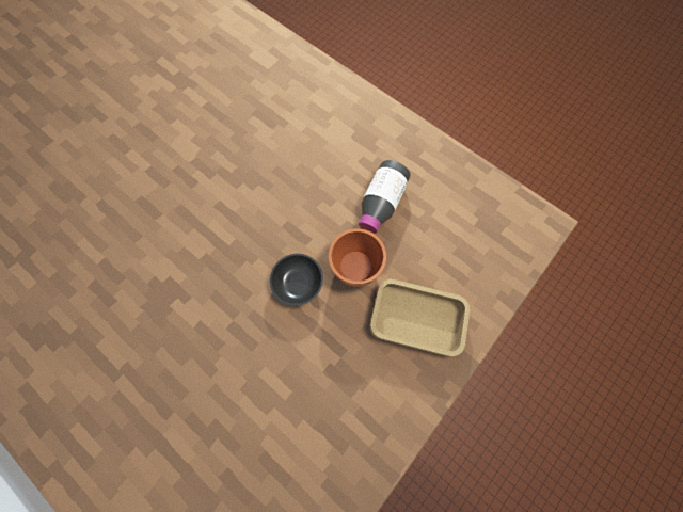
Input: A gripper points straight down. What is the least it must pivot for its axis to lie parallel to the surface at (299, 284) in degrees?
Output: 90
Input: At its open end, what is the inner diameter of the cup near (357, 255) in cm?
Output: 7
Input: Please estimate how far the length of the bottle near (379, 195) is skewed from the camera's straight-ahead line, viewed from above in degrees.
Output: 26
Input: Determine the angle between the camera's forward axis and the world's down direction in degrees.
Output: 17
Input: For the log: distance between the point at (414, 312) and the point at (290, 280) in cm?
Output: 18
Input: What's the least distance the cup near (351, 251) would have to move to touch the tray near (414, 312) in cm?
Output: 1
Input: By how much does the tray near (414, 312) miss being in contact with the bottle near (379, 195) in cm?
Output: 7
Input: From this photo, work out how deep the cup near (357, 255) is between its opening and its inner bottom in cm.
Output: 5
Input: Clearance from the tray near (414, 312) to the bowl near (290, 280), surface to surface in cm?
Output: 8
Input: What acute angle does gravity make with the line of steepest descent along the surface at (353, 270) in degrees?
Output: 90
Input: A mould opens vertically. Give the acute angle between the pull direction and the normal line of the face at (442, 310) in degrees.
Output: 0
